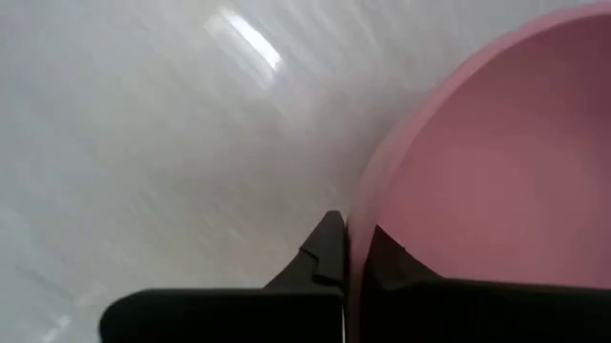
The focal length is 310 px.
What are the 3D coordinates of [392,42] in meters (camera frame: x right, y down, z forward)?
(0.041, -0.063, 0.150)

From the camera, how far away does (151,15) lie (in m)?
0.122

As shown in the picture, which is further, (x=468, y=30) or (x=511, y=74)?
(x=468, y=30)

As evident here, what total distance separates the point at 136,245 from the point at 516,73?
0.164 metres

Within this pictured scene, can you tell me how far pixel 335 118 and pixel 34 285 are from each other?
0.480 ft

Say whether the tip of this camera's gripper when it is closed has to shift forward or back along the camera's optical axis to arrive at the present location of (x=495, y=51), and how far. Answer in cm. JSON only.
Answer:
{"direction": "back", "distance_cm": 2.4}

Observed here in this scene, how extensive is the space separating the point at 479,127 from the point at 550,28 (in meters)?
0.038

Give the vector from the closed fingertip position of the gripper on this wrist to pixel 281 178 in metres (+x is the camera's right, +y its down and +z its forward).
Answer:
(-0.024, -0.015, 0.036)

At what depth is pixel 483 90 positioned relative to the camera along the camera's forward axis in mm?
108

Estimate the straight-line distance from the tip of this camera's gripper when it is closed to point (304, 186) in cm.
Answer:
4.3

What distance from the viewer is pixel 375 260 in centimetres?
6.9

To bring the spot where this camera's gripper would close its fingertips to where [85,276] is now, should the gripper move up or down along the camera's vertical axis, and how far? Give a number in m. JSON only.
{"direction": "down", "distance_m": 0.026}

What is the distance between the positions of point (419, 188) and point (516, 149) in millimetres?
46

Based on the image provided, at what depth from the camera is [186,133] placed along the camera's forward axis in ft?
0.434

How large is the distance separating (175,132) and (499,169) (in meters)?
0.136

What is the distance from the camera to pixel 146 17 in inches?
4.80

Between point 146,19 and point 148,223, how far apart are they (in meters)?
0.084

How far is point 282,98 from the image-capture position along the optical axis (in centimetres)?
14.0

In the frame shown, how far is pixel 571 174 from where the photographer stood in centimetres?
13.0

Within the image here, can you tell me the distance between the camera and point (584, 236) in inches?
5.30

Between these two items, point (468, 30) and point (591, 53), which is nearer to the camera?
point (591, 53)

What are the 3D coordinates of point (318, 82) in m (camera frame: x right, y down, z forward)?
(0.004, -0.042, 0.143)

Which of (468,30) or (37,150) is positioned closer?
(37,150)

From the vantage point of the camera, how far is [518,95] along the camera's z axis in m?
0.113

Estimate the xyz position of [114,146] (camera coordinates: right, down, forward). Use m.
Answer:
(-0.080, -0.010, 0.126)
